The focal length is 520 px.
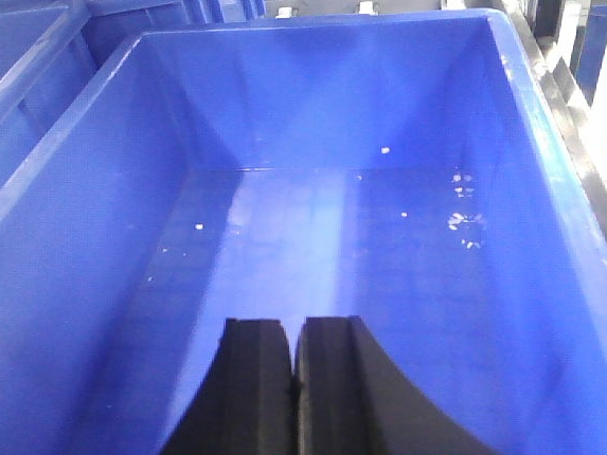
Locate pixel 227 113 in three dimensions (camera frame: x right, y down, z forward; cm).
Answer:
(-8.1, -12.2, 56.0)

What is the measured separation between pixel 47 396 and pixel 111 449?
61mm

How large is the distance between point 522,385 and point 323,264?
20.2cm

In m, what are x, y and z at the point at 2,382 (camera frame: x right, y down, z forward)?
(-0.186, 0.096, 0.327)

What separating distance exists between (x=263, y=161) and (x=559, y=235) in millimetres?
374

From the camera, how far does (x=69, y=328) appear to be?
39.3cm

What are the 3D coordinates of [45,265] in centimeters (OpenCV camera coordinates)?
(-17.9, 2.6, 36.6)

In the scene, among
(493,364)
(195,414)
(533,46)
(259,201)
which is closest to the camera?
(195,414)

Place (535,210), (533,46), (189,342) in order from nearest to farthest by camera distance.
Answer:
(535,210) → (189,342) → (533,46)

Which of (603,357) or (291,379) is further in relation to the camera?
(603,357)

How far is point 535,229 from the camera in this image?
32.1 cm

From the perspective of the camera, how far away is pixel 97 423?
0.400m

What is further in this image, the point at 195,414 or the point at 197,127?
the point at 197,127

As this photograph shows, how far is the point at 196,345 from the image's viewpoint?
44.1 cm

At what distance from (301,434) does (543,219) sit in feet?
0.867

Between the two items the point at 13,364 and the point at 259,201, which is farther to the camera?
the point at 259,201

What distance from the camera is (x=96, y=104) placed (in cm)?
42.8

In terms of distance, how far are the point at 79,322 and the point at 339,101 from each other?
0.320 metres

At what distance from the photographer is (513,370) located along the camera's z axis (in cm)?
37.6

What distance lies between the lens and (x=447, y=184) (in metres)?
0.560

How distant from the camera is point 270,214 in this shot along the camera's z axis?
550 millimetres

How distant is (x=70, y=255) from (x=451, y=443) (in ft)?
1.231

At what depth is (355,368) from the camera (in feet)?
0.306
